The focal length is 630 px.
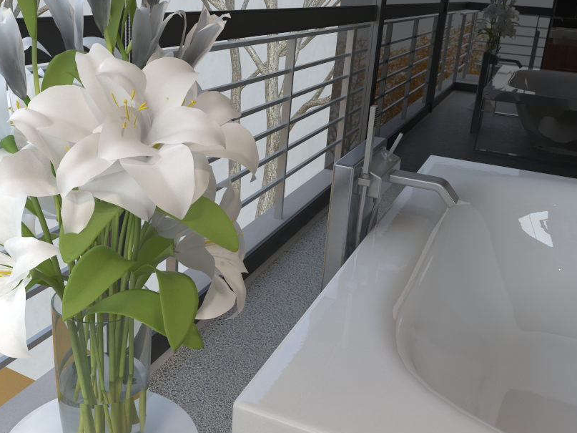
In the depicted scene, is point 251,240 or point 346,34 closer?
point 251,240

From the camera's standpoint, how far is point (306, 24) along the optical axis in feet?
8.90

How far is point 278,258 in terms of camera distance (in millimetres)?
2864

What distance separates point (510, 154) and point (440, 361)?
239cm

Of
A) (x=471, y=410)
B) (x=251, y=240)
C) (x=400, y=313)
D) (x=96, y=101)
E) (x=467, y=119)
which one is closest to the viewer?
(x=96, y=101)

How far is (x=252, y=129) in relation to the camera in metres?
3.25

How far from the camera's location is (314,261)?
287 centimetres

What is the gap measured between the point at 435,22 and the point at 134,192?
3.39 meters

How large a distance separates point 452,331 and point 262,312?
2.49ft

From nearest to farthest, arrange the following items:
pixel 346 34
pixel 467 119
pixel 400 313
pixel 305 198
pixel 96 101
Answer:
pixel 96 101 < pixel 400 313 < pixel 467 119 < pixel 305 198 < pixel 346 34

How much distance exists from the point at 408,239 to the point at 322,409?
0.85 metres

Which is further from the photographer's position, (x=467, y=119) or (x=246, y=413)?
(x=467, y=119)

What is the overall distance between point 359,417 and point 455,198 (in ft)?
3.14

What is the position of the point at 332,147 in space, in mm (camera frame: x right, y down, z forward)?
(418, -660, 6087)

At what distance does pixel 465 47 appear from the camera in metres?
3.72

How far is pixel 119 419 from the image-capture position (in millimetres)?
915

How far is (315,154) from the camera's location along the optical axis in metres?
5.59

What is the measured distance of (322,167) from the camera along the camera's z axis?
4.48 m

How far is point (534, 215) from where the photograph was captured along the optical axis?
8.20ft

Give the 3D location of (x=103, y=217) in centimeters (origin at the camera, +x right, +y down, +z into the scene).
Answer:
(-20, 0, 68)

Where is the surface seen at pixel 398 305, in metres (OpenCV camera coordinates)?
(0.26, 0.21, 1.52)

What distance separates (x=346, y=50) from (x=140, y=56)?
557cm

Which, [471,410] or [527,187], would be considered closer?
[471,410]
